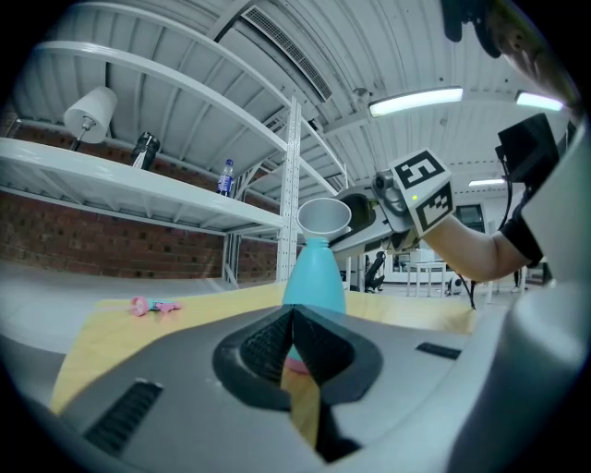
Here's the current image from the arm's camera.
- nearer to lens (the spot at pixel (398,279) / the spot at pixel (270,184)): The spot at pixel (270,184)
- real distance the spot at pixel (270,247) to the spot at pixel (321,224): 1.25m
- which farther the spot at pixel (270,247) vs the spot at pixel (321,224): The spot at pixel (270,247)
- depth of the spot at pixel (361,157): 2.50m
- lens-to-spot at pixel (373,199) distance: 0.19m
